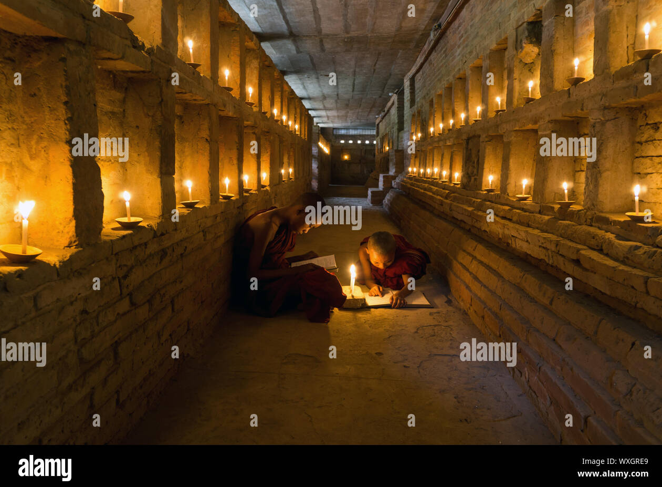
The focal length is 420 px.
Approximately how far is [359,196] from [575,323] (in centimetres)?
2049

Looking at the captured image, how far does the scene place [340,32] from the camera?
11351 mm

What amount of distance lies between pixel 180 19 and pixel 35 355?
467cm

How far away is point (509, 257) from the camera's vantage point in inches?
214

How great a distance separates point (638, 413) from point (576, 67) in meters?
3.62

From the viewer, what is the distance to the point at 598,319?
330cm

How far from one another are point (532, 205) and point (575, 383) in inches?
105

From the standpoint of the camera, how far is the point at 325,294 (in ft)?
19.5

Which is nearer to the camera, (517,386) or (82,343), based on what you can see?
(82,343)

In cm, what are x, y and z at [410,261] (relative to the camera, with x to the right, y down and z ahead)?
(131, 30, 693)

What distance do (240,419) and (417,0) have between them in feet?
31.5

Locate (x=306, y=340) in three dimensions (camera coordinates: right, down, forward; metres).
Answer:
(-0.30, 1.18, 5.15)

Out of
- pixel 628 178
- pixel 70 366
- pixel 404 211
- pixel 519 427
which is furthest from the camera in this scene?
pixel 404 211

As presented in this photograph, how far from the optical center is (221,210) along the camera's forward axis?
5873 mm

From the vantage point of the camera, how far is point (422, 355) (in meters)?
4.78

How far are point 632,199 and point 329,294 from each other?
12.0ft

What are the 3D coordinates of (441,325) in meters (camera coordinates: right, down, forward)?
(1.48, 1.11, 5.67)

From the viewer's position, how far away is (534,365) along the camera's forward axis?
3.83m

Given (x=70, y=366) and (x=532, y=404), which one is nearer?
(x=70, y=366)

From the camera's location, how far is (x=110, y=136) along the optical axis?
386cm

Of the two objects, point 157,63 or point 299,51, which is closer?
point 157,63

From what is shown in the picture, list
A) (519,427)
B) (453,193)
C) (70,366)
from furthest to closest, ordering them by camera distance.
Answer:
(453,193), (519,427), (70,366)

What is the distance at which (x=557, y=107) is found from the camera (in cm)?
479
